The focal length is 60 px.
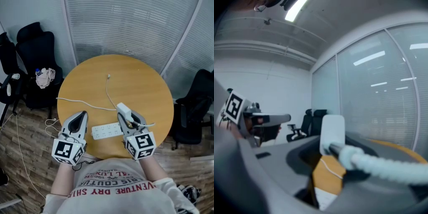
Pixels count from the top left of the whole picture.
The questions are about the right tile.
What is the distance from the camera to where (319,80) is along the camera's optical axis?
63.57 inches

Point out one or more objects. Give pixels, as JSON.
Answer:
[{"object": "thick braided cord", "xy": [397, 167]}]

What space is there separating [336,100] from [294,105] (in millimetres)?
1331

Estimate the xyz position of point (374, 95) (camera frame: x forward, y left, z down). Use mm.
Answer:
(589, -641, -145)

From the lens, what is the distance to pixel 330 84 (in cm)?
127.9

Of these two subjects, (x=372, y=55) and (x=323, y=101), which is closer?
(x=372, y=55)

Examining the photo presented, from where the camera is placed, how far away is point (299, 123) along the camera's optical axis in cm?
193.4

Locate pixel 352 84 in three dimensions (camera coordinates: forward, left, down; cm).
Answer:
(84.0, -47.9, -35.1)

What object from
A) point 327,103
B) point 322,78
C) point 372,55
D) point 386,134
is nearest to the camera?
point 386,134

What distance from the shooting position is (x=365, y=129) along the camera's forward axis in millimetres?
675

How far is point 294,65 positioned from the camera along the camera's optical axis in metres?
1.902

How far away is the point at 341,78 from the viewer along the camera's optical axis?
1028mm

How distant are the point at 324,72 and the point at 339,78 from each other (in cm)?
56.0

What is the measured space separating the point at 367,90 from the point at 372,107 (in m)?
0.238

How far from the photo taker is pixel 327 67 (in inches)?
54.06

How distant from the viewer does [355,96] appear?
0.818 m

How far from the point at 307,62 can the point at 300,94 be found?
3.566ft

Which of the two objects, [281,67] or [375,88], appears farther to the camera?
[281,67]
